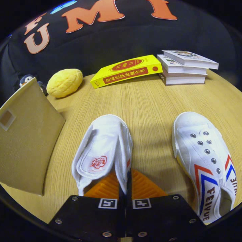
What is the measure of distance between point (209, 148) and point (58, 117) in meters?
0.325

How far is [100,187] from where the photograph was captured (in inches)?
3.57

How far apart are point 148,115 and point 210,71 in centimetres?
48.7

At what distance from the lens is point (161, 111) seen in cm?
23.9

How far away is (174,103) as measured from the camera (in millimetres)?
248

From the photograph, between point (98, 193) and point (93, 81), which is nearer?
point (98, 193)

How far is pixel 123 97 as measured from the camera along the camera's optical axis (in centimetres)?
31.5

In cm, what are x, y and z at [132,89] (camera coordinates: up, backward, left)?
(11.5, -33.8, -3.5)

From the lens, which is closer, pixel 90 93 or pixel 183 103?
pixel 183 103

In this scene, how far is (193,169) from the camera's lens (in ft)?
0.333

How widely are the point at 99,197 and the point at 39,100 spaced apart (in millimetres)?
243

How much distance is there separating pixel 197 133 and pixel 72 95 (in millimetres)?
444

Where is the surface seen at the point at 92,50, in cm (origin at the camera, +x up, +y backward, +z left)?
(48.3, -50.9, 17.2)

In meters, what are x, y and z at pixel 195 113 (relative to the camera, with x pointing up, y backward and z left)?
(0.016, -0.164, -0.132)

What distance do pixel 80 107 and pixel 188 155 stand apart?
1.043 feet

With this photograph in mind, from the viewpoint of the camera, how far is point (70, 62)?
57.9cm

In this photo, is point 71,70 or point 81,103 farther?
point 71,70

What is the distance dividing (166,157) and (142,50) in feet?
2.047

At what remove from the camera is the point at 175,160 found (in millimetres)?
151

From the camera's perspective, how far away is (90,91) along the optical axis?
400 millimetres

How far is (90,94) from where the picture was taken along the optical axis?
0.378 m

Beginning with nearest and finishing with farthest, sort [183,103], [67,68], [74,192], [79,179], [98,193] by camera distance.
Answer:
[98,193] < [79,179] < [74,192] < [183,103] < [67,68]

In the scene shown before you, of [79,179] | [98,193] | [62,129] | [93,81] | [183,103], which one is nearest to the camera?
[98,193]
